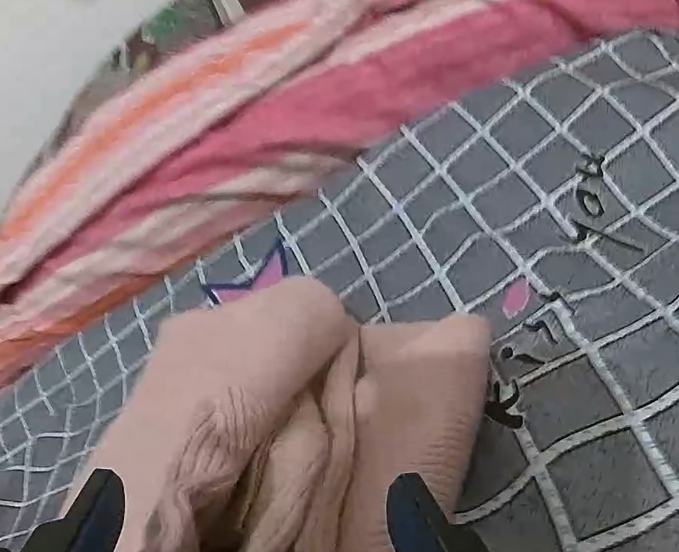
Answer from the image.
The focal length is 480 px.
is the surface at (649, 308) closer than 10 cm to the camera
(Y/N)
N.
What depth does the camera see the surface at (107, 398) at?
It's roughly 41.7 cm from the lens.
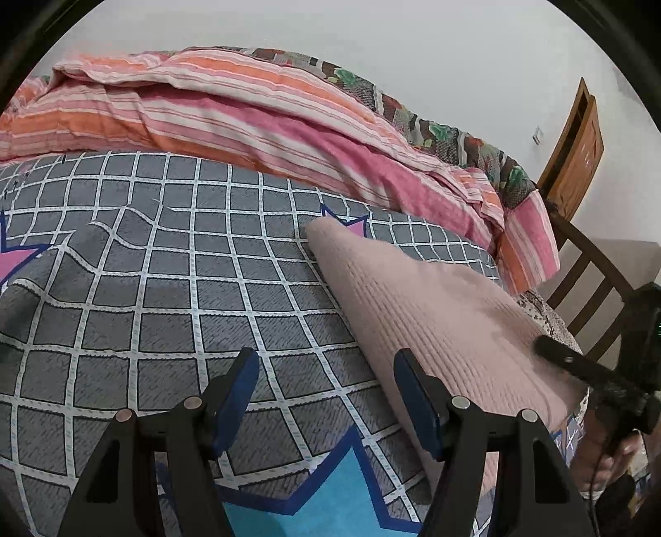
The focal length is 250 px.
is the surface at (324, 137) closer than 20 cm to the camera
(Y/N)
N.
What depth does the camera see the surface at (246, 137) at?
It's roughly 29.9 cm from the lens.
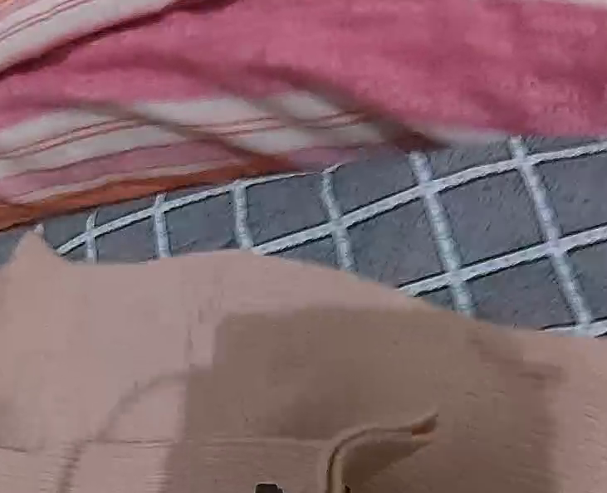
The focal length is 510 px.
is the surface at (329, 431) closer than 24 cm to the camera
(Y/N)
Y.
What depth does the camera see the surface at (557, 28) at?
It's roughly 20.2 cm from the lens.
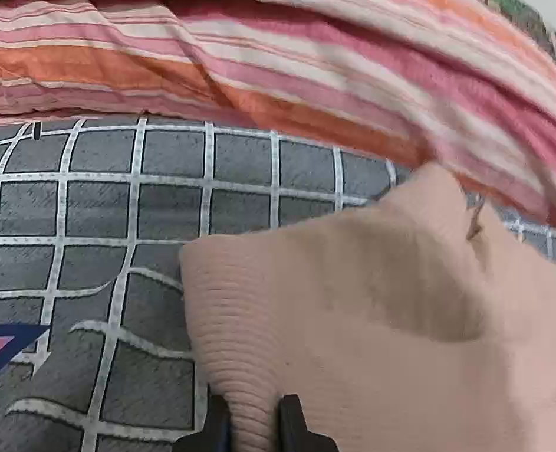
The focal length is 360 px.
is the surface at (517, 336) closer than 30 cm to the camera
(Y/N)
Y.
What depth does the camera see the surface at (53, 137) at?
It's roughly 19.1 cm from the lens.
